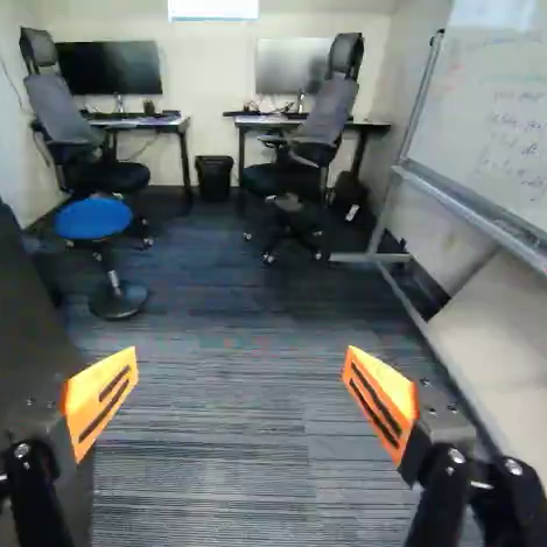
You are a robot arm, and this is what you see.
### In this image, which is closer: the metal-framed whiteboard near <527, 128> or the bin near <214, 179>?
The nearer one is the metal-framed whiteboard.

